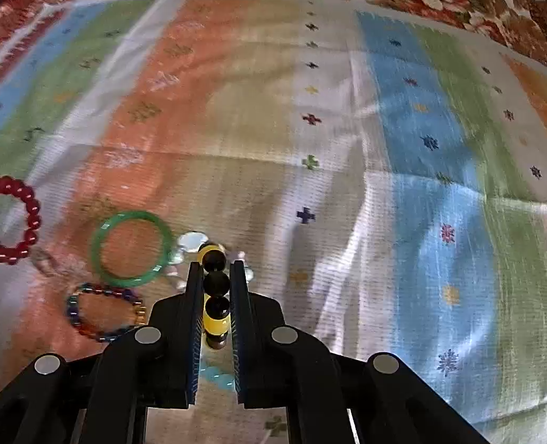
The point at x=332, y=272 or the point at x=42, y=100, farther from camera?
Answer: the point at x=42, y=100
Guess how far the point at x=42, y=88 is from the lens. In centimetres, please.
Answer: 35.2 centimetres
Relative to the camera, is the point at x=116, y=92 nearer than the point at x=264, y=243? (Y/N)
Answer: N
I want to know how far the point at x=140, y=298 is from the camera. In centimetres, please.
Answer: 23.3 centimetres
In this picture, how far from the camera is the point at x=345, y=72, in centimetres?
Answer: 38.4 centimetres
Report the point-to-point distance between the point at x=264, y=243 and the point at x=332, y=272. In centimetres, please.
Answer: 5.9 centimetres
